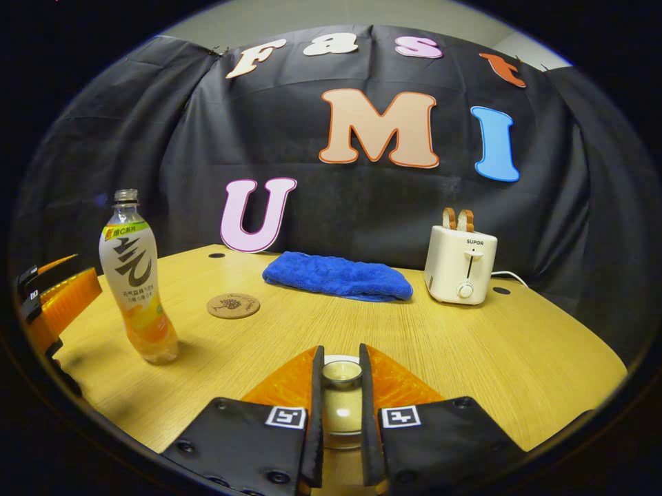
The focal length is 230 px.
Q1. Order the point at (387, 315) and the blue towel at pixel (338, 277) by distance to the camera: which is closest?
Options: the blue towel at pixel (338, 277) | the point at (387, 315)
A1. the point at (387, 315)

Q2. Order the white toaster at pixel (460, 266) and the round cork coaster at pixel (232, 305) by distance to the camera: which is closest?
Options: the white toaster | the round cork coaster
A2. the round cork coaster

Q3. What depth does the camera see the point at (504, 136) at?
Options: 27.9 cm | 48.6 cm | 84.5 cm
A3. 48.6 cm

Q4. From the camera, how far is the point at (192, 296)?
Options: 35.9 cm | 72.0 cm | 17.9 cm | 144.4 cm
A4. 35.9 cm

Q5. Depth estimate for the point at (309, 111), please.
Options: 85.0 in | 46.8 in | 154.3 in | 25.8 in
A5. 25.8 in

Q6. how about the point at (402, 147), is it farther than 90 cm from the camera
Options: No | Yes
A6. No

